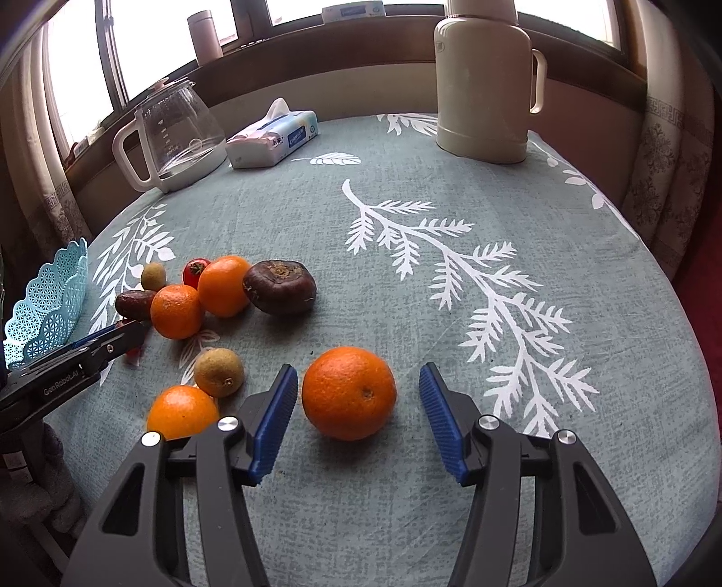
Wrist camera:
- width (the firm orange) (cm): 3.8
